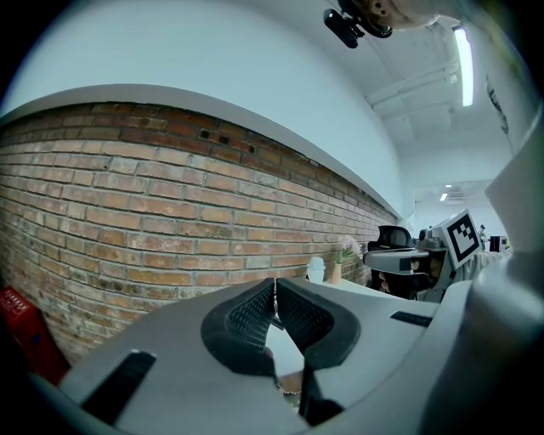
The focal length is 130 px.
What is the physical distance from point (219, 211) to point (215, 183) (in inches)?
3.86

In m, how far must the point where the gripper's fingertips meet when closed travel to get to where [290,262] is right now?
0.509

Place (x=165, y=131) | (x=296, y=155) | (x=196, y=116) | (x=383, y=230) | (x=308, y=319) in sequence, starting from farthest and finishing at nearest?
(x=383, y=230) → (x=296, y=155) → (x=196, y=116) → (x=165, y=131) → (x=308, y=319)

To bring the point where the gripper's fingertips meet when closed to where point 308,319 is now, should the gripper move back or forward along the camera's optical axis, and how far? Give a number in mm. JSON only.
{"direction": "back", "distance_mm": 46}

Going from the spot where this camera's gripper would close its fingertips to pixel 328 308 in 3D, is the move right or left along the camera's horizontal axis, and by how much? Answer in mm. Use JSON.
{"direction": "right", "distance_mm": 21}

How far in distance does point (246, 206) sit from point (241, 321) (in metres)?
0.442

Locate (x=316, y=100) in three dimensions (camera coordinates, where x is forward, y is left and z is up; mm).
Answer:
(488, -216, 575)

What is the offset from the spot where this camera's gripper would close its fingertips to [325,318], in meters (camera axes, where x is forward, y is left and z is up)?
(-0.056, -0.019, 0.000)

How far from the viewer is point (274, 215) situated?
0.544m

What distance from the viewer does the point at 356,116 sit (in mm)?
698

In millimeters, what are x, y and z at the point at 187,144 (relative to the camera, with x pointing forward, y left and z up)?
(369, 300, 254)

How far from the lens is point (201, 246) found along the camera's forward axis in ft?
1.302

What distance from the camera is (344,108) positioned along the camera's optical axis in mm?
620

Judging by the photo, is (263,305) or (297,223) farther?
(297,223)

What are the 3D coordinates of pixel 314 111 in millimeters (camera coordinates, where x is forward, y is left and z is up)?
(479, -194, 485)

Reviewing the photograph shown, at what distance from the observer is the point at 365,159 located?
0.735 meters

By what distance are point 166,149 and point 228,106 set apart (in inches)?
9.94

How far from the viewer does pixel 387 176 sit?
1.021m

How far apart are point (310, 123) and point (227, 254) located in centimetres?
62.5

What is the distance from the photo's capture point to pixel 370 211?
1102 mm

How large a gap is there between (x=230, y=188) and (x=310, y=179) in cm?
42.4

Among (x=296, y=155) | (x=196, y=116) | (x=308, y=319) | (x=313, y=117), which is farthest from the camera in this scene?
(x=296, y=155)

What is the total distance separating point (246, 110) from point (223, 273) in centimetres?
56.5

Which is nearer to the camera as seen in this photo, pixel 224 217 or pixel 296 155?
pixel 224 217

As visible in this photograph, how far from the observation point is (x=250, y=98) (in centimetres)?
33.0

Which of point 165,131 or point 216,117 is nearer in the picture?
point 165,131

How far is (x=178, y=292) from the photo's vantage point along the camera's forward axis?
346 millimetres
